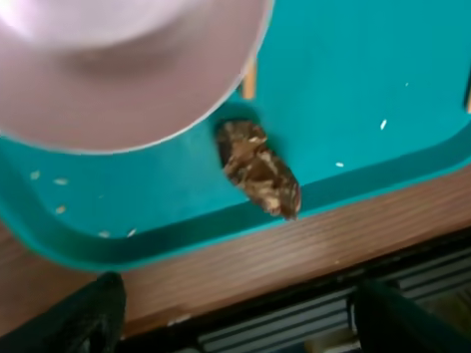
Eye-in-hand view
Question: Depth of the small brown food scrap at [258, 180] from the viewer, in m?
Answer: 0.175 m.

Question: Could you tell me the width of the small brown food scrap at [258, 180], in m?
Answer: 0.029 m.

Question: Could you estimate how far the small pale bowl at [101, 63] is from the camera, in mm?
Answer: 143 mm.

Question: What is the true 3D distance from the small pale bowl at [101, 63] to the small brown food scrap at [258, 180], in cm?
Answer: 9.4 cm.

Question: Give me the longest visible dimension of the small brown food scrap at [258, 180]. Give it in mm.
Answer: 65 mm.

